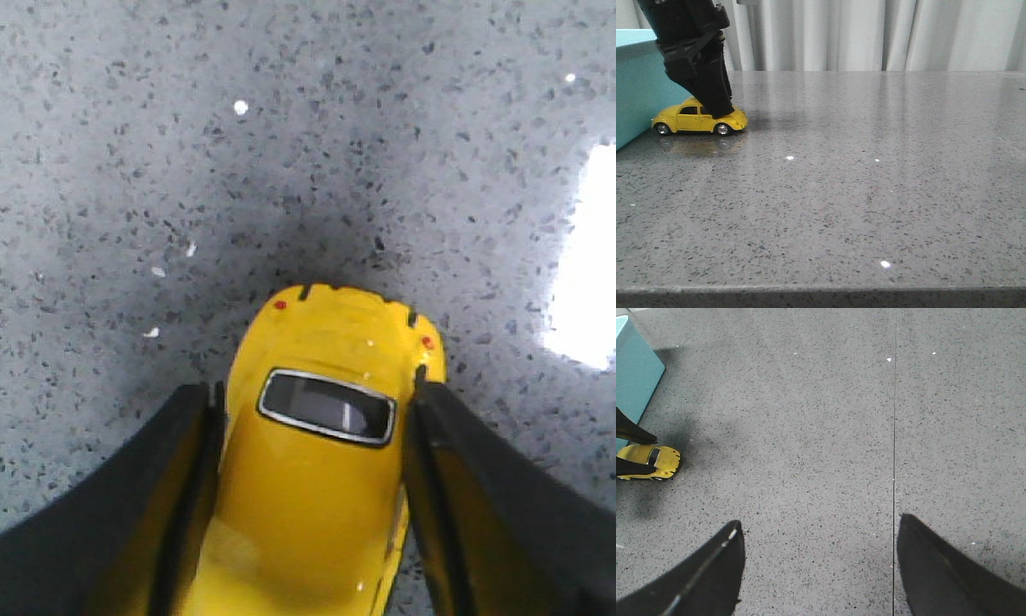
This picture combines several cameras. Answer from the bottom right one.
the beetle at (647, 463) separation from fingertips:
14.7 in
